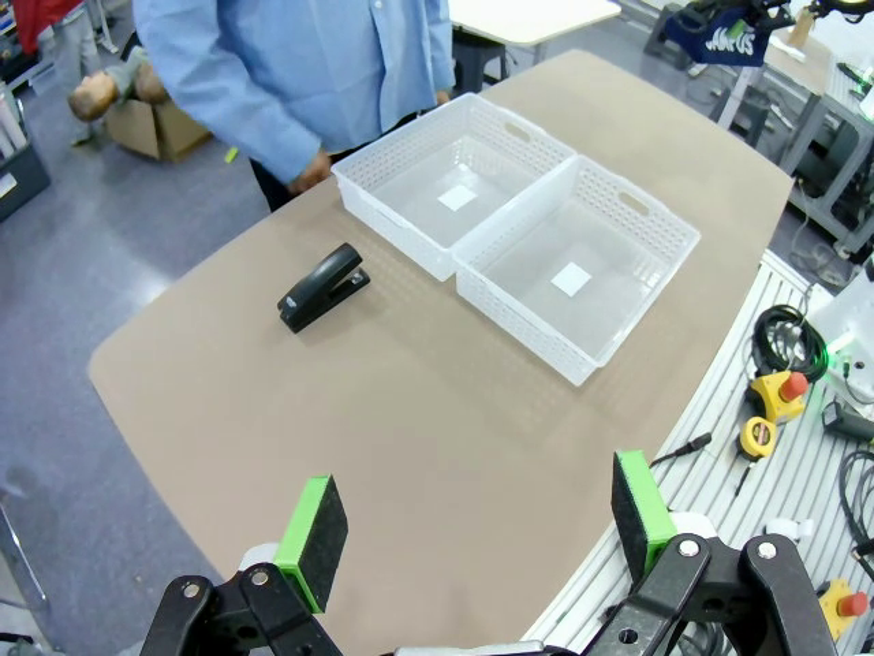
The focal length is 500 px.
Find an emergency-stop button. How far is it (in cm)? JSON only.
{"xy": [787, 390], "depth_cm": 64.3}
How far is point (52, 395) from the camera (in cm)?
143.2
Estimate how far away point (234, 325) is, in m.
0.579
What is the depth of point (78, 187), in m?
2.011
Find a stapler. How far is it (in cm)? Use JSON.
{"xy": [324, 286], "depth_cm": 56.1}
